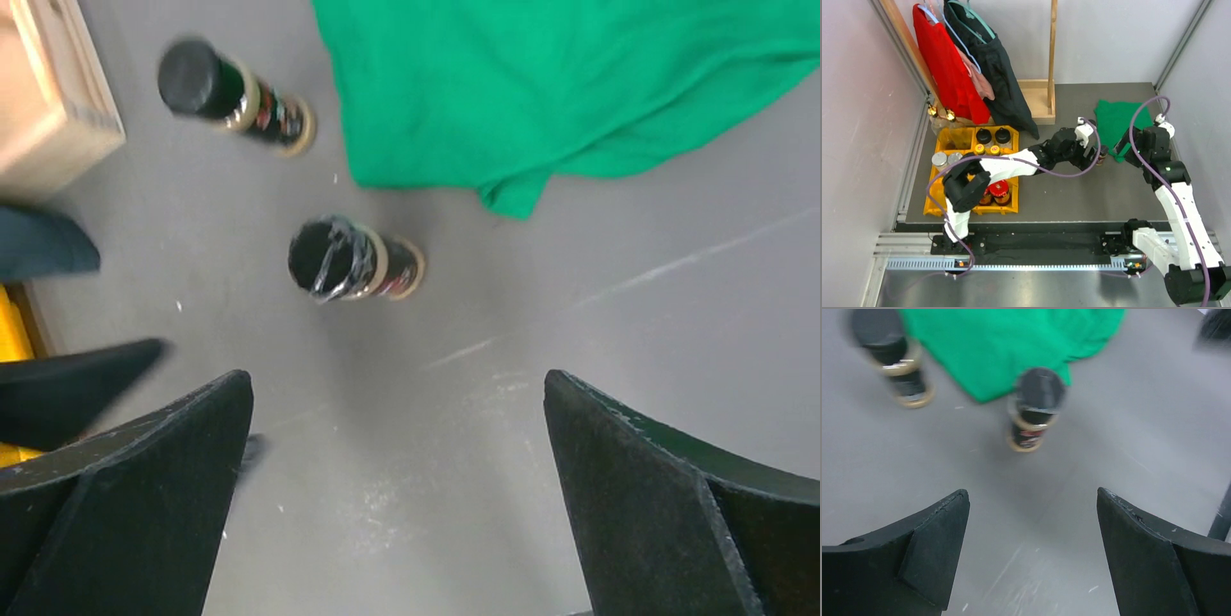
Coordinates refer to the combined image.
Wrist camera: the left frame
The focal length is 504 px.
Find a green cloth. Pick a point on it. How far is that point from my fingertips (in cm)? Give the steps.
Where the fingertips would meet: at (397, 381), depth: about 14.9 cm
Green cloth: at (576, 90), depth: about 28.5 cm
Ahead = object depth - fingertip depth = 28.5 - 14.9 = 13.6 cm
Right of the fingertips: about 9.9 cm
Down from the fingertips: about -14.7 cm
Total distance = sqrt(ahead^2 + right^2 + down^2) = sqrt(13.6^2 + 9.9^2 + (-14.7)^2) = 22.3 cm
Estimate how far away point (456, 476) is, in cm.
33.7
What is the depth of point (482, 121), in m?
0.30
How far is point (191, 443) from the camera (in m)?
0.11
